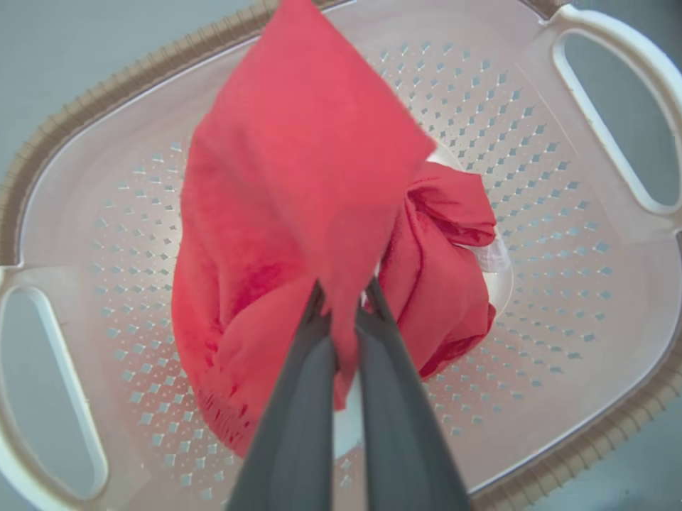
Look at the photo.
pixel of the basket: (116, 93)
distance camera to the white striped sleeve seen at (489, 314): can't see any white striped sleeve
